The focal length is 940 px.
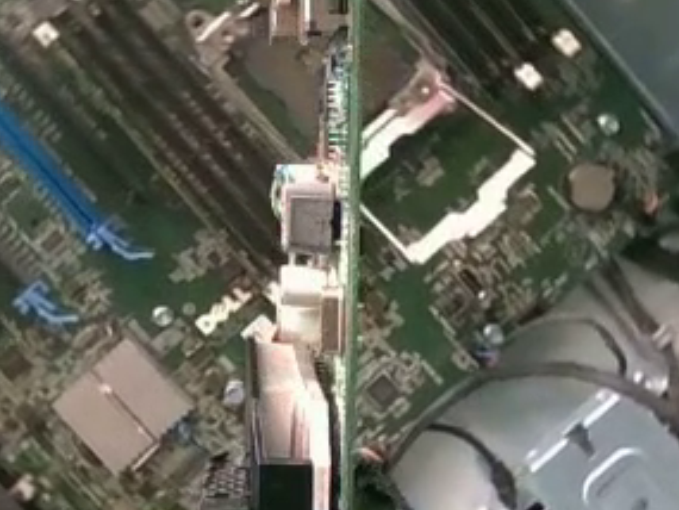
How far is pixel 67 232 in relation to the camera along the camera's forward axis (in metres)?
0.389

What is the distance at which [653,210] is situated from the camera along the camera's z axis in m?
0.403

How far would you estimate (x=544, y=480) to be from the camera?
1.109ft

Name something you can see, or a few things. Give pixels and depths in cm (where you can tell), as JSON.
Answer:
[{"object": "gpu", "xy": [327, 318]}, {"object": "motherboard", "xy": [86, 103], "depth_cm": 38.2}]

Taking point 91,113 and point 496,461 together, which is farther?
point 496,461

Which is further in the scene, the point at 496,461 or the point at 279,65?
the point at 496,461

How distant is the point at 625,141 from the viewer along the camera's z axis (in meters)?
0.410

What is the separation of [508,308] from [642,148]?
8.8 cm

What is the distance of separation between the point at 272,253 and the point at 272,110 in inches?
2.36

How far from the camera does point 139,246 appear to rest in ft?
1.285

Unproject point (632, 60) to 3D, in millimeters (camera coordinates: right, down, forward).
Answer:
(118, -79, 390)

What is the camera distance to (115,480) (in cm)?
40.2

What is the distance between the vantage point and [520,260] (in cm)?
41.0

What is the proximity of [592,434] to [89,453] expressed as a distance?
0.205 meters

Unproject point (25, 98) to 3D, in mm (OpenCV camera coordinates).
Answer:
(-131, -65, 379)

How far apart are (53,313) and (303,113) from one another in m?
0.134

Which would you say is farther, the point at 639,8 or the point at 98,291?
the point at 98,291

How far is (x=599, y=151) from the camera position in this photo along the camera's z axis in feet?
1.343
